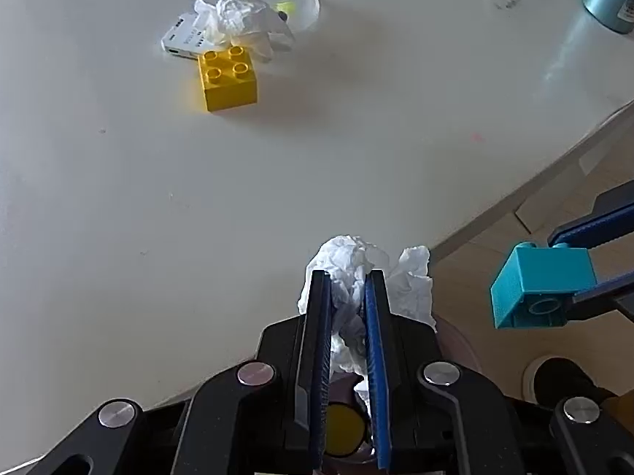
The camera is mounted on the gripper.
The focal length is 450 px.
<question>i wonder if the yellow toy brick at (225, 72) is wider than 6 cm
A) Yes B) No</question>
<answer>B</answer>
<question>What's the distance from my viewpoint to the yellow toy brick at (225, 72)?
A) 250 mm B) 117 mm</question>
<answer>A</answer>
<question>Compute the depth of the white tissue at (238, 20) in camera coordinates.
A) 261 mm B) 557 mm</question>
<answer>A</answer>
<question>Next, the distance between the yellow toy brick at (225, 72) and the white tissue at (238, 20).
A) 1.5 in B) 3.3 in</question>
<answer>A</answer>
